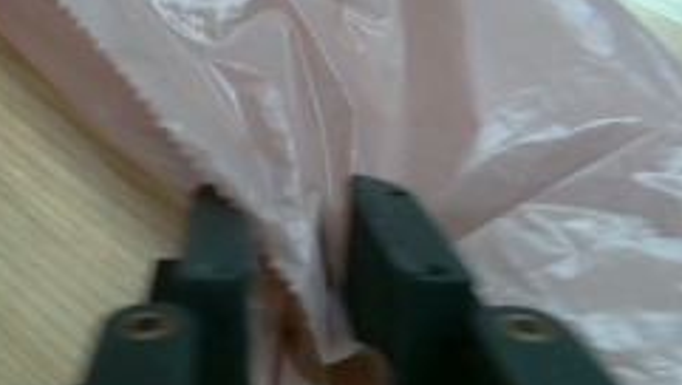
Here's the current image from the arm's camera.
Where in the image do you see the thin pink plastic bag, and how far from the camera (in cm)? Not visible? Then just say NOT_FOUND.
(440, 69), 12.6 centimetres
